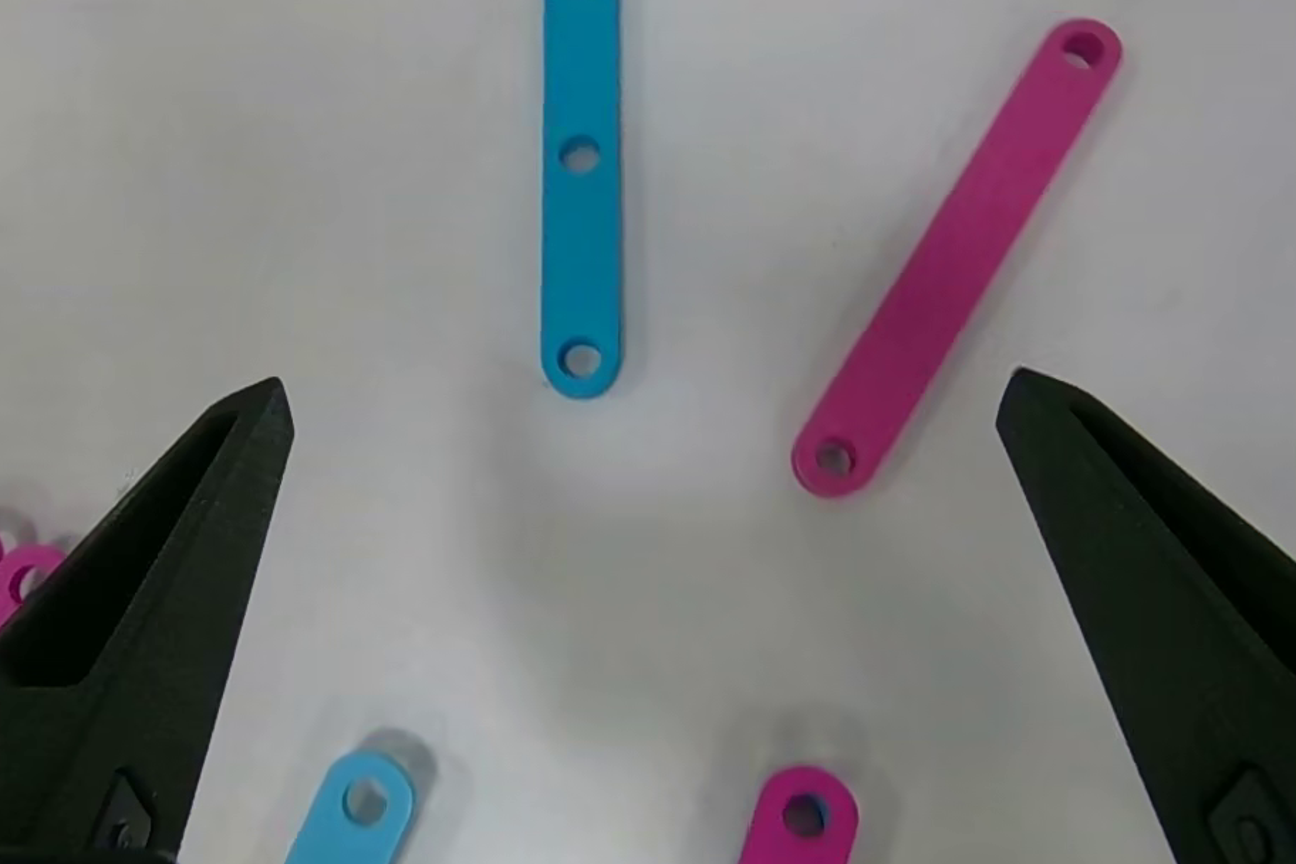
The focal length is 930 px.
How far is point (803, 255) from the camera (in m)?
0.216
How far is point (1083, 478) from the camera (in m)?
0.103
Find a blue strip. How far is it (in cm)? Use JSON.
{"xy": [583, 154], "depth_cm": 22.4}
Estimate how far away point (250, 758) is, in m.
0.205
